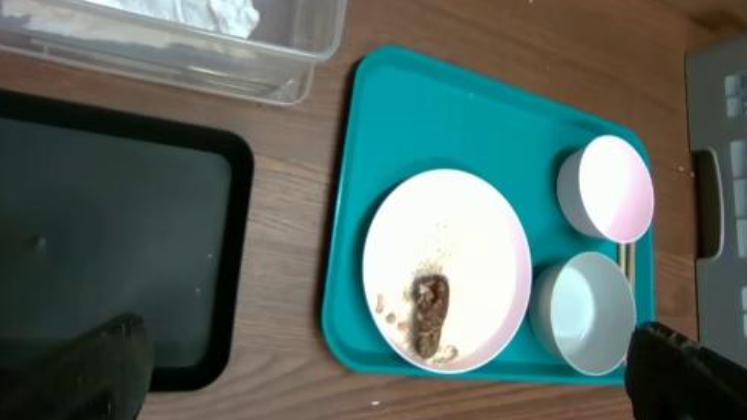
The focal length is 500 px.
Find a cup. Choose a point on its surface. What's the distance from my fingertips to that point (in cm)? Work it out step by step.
Where the fingertips would meet: at (386, 340), depth ≈ 9.5 cm
Cup: at (582, 302), depth ≈ 54.2 cm
Ahead = object depth − fingertip depth = 54.2 − 9.5 = 44.7 cm
Right of the fingertips ≈ 20.9 cm
Down from the fingertips ≈ 11.8 cm
Straight-line distance = √(ahead² + right² + down²) = √(44.7² + 20.9² + 11.8²) = 50.7 cm
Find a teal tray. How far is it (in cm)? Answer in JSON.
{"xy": [439, 117], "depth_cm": 51.8}
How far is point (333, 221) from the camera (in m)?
0.435
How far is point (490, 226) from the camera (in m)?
0.503
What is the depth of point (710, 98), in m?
0.694
